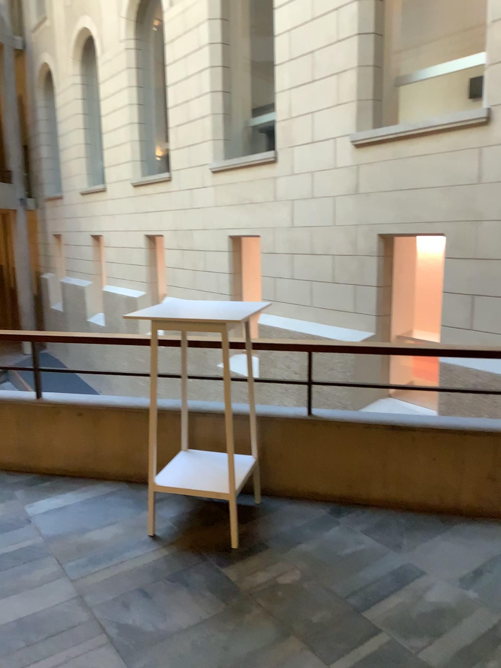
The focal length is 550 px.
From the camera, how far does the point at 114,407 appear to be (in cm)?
353

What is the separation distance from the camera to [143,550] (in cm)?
275

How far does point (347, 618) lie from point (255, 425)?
126 centimetres

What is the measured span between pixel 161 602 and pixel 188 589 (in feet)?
0.43

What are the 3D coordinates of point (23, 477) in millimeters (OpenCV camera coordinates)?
(-1469, 981, 3605)

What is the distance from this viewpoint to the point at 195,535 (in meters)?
2.87

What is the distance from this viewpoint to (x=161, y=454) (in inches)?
131

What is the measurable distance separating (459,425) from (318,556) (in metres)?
1.07

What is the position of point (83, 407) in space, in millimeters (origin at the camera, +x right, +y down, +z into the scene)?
(-1069, 518, 3572)

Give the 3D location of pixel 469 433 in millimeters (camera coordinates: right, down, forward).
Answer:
(1206, 583, 3035)

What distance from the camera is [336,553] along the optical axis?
271 cm

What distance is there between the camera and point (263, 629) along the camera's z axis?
87.1 inches

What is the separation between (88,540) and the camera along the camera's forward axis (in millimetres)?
2844

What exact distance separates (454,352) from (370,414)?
0.59 m

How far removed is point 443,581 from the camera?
8.13 feet

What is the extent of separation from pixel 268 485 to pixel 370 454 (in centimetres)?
64

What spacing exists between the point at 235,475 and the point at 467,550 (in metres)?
1.20

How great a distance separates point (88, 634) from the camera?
2182mm

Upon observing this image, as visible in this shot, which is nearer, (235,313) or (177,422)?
(235,313)
